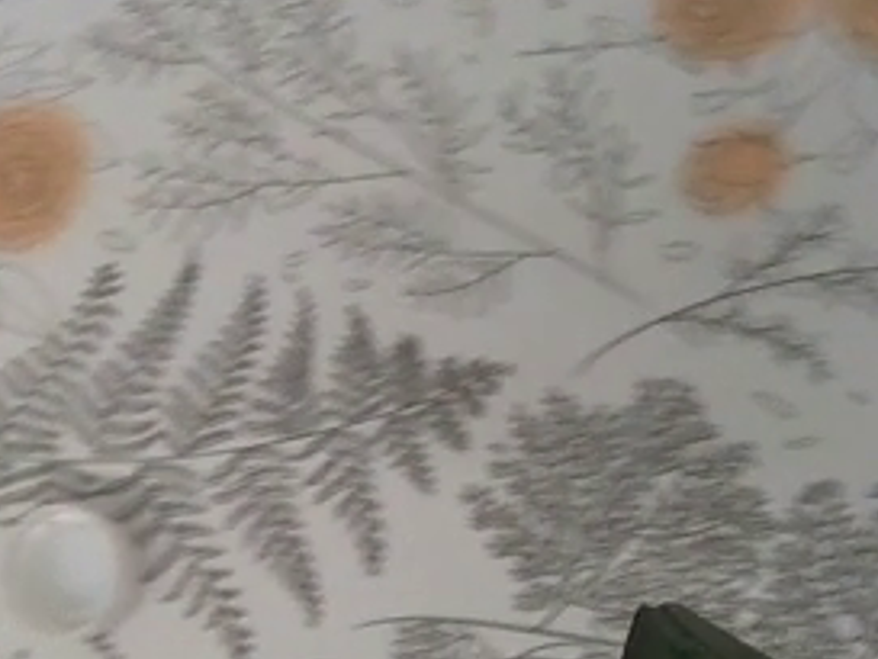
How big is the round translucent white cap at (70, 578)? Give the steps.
Real size: about 2.9 cm
Edges: (70, 506), (70, 631)
Size in the image = 631 - 506 = 125 px
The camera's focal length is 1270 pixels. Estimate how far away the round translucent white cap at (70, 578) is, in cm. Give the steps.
Distance from the camera = focal length * real size / size in the image = 1270 * 2.9 / 125 = 29.5 cm
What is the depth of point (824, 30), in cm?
27.2
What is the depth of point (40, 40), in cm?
33.0
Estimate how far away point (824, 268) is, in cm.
26.3
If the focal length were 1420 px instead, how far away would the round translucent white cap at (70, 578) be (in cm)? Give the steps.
Distance from the camera = focal length * real size / size in the image = 1420 * 2.9 / 125 = 32.9 cm
